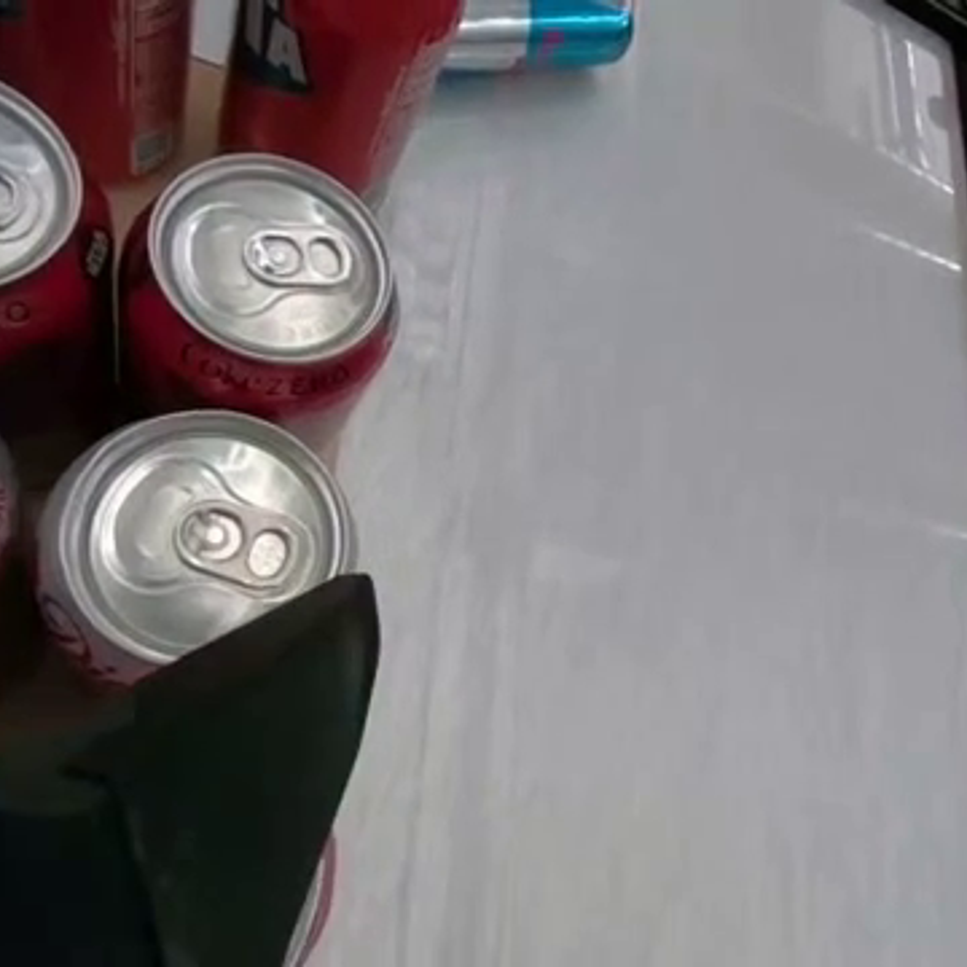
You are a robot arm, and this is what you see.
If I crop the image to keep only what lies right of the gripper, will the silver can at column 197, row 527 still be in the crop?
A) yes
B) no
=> B
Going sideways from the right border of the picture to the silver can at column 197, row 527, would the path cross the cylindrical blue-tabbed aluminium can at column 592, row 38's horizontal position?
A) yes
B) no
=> A
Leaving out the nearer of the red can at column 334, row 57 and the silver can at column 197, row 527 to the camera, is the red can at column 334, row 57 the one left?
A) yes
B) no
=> A
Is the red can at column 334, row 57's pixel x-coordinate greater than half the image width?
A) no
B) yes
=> A
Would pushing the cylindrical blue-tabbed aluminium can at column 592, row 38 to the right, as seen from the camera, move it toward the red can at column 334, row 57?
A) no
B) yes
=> A
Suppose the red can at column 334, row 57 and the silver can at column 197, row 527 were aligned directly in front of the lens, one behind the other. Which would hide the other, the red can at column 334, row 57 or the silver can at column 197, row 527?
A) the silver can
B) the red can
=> A
